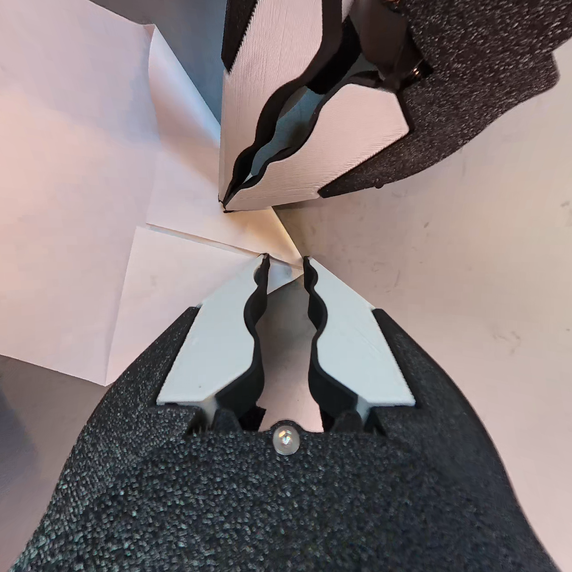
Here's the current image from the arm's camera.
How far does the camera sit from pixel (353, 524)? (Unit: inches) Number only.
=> 1.6
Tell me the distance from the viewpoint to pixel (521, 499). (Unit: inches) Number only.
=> 6.7
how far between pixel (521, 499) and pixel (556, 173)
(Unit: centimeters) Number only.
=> 22.1
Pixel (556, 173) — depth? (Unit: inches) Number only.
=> 5.9
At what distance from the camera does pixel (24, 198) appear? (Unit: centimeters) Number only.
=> 15.0
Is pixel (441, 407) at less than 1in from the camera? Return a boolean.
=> False
